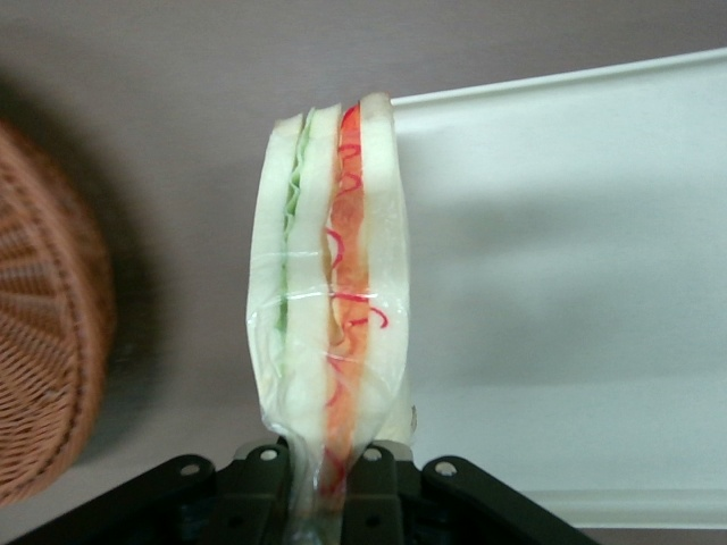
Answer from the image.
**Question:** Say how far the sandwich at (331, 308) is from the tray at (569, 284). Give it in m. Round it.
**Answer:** Around 0.17m.

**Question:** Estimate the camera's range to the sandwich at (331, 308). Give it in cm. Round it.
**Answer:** Looks like 13cm.

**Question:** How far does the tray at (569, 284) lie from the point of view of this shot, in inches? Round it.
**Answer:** Around 10in.

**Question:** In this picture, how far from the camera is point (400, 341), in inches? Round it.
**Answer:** 5in from the camera.

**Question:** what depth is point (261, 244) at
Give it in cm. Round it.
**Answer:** Estimated at 15cm.

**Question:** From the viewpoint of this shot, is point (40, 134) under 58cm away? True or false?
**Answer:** True.

